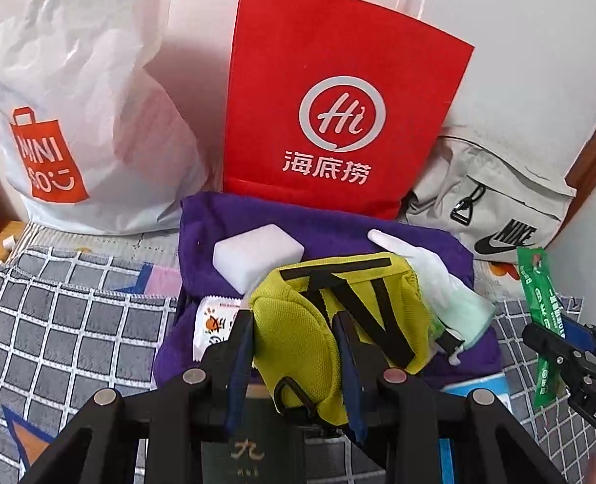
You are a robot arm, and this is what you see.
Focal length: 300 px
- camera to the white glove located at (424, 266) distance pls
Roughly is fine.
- 31 cm
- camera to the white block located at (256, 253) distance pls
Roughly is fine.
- 28 cm
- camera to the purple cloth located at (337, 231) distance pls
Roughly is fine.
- 36 cm
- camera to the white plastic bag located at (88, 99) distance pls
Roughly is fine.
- 16 cm
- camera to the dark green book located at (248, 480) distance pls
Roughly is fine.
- 14 cm
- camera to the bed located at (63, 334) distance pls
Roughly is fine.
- 22 cm
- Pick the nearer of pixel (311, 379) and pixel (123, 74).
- pixel (311, 379)
